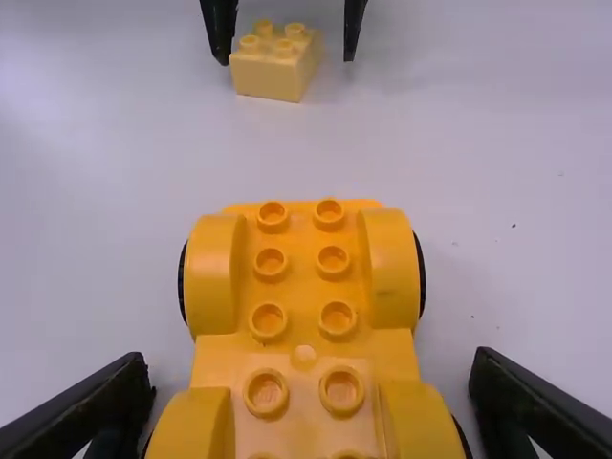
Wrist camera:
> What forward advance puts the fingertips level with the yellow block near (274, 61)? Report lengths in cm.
Around 11.3 cm to go.
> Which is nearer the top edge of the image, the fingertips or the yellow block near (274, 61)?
The yellow block near (274, 61) is closer to the top edge than the fingertips.
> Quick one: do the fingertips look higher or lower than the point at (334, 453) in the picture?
In the picture, the fingertips appear higher than the point at (334, 453).
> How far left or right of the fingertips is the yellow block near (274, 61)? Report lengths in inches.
For the yellow block near (274, 61): 0.6 in left.
